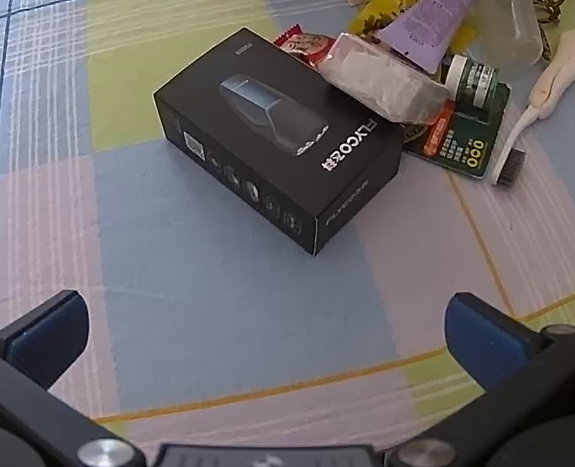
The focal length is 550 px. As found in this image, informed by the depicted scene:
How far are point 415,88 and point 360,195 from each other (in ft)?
0.223

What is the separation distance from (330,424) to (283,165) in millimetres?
139

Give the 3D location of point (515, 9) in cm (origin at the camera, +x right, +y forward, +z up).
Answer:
(17.2, 35.7, 16.2)

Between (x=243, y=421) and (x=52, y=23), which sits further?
(x=52, y=23)

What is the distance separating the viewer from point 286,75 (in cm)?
31.9

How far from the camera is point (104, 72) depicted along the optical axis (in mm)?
383

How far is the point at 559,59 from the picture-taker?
37.1cm

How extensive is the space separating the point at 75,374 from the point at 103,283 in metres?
0.057

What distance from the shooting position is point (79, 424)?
0.069m

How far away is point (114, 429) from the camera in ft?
0.880

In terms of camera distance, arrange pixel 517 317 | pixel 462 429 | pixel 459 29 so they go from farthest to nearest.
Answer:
pixel 459 29 > pixel 517 317 > pixel 462 429

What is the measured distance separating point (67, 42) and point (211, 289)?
0.245 meters

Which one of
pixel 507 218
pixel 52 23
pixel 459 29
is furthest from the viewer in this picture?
pixel 52 23

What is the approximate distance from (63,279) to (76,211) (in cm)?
4.7

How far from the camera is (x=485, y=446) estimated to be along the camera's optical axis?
0.067m

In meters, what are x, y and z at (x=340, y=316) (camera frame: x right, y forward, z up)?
(0.029, 0.300, -0.046)

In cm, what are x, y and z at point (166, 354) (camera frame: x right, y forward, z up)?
(-6.5, 28.9, -6.7)

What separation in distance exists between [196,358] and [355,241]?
0.373ft

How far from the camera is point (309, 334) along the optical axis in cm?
29.5

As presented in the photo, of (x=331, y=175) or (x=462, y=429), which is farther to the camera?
(x=331, y=175)

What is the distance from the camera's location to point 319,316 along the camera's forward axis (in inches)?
11.81

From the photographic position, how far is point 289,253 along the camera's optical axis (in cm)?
31.7

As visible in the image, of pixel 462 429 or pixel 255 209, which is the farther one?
pixel 255 209
